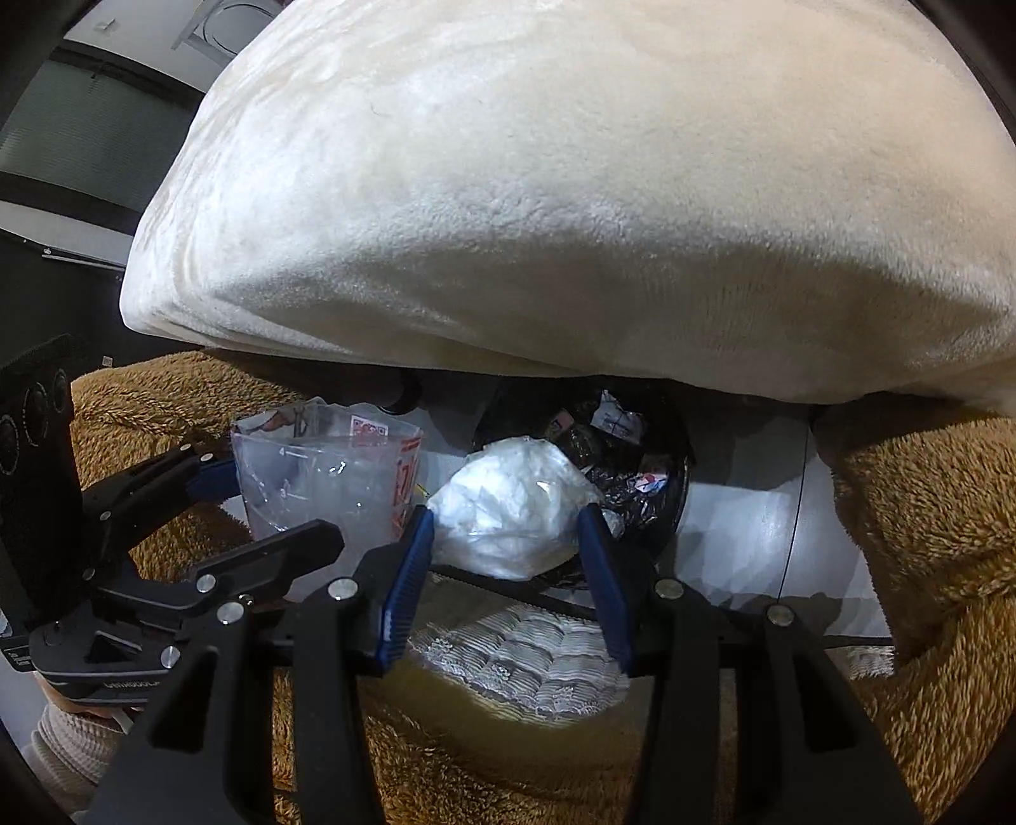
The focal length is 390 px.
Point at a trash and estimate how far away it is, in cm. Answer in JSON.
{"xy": [506, 514], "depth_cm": 11.2}
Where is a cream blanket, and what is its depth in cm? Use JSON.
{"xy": [738, 196], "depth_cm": 6.9}
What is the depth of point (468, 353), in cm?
21.3
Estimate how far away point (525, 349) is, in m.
0.185
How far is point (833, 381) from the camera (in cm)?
13.2
